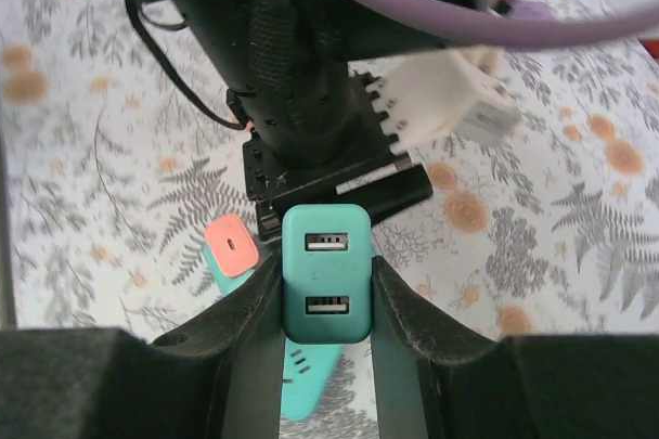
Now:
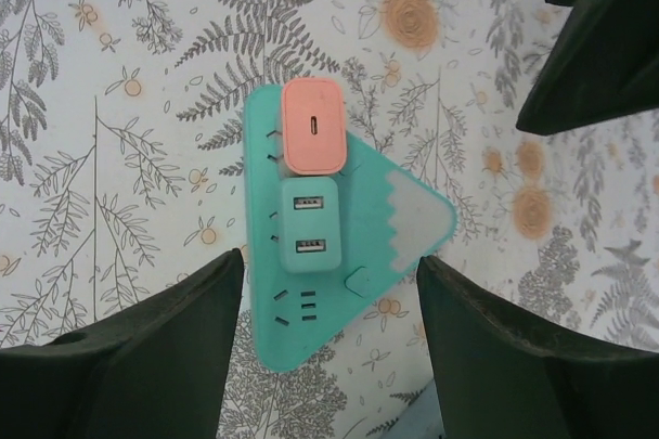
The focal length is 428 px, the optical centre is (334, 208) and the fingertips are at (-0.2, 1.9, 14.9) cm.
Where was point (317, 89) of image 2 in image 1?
[224, 222]
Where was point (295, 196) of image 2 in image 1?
[235, 288]
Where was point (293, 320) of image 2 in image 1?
[293, 376]
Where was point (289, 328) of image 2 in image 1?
[294, 384]
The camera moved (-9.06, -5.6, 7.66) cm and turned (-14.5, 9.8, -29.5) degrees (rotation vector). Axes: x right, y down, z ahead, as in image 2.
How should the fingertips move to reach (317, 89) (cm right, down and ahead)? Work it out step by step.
Same point in image 1: (224, 222)
Lens distortion: small
Corrected for the turn = (224, 222) rotated by (14.5, -9.8, 29.5) degrees = (175, 31)
Shift in x = 175 - 317 = -142 px
Pixels from centre = 175 - 334 = -159 px
Depth = (focal length * move right - pixels from centre * move ahead) / shift = (428 * (-9.06) - (-159) * 7.66) / (-142) = (-3877.68 - (-1217.94)) / (-142) = -2659.74 / (-142) = 18.7 cm
Right of the camera = (x - centre x) * depth / focal length = (317 - 334) * 18.7 / 428 = -0.7 cm
Down from the camera = (y - centre y) * depth / focal length = (89 - 208) * 18.7 / 428 = -5.2 cm
From the fingertips = (right, down, depth) - fingertips = (-0.7, -5.2, 18.7) - (-0.2, 1.9, 14.9) = (-0.5, -7.1, 3.8) cm
Between the fingers? no
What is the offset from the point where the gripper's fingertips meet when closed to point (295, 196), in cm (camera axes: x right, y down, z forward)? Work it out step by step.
Same point in image 1: (235, 288)
Lens distortion: small
Corrected for the turn = (235, 288) rotated by (14.5, -9.8, 29.5) degrees = (156, 103)
Shift in x = 156 - 295 = -139 px
Pixels from centre = 156 - 334 = -178 px
Depth = (focal length * move right - pixels from centre * move ahead) / shift = (428 * (-9.06) - (-178) * 7.66) / (-139) = (-3877.68 - (-1363.48)) / (-139) = -2514.2 / (-139) = 18.1 cm
Right of the camera = (x - centre x) * depth / focal length = (295 - 334) * 18.1 / 428 = -1.6 cm
Down from the camera = (y - centre y) * depth / focal length = (196 - 208) * 18.1 / 428 = -0.5 cm
From the fingertips = (right, down, depth) - fingertips = (-1.6, -0.5, 18.1) - (-0.2, 1.9, 14.9) = (-1.4, -2.4, 3.2) cm
Between the fingers? no
